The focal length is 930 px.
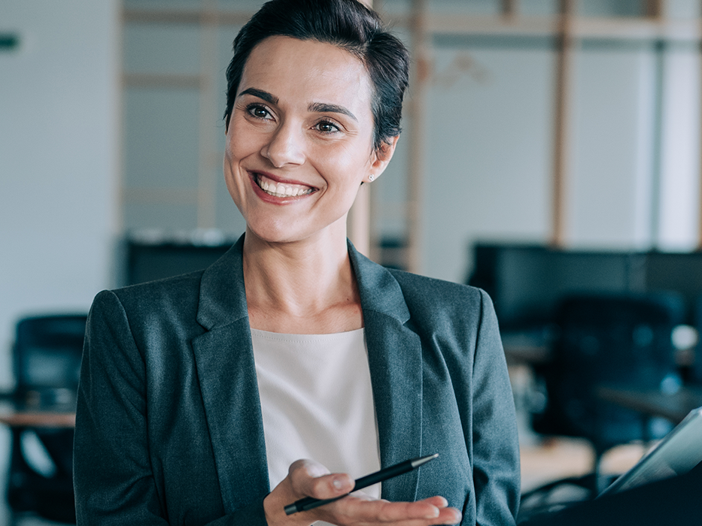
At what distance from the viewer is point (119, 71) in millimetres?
6146

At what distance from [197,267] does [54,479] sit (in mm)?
1100

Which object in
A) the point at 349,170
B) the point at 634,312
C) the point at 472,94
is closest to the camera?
the point at 349,170

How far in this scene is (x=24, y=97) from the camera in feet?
18.6

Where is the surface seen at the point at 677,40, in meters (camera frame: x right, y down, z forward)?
(2.49, -1.70, 7.20)

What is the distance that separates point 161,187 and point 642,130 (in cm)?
374

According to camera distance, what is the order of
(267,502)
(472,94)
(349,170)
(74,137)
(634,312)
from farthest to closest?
(472,94) → (74,137) → (634,312) → (349,170) → (267,502)

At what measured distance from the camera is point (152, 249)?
4176 mm

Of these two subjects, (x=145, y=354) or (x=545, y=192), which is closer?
(x=145, y=354)

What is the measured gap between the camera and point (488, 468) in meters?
1.32

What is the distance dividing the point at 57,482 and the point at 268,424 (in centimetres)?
251

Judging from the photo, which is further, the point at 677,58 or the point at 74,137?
the point at 677,58

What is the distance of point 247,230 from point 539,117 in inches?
243

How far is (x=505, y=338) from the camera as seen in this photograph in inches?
228

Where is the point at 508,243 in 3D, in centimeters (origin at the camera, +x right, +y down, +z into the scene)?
(110, -14, 657)

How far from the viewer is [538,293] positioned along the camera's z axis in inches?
231

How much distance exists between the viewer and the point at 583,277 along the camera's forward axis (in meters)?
5.94

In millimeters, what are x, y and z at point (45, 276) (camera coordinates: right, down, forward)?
(-1918, 83, 5743)

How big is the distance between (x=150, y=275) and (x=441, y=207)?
3.55 m

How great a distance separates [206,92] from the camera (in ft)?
22.1

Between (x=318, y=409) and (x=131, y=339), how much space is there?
10.7 inches

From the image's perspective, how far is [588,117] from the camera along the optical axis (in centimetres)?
724

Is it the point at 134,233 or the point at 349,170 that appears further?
the point at 134,233
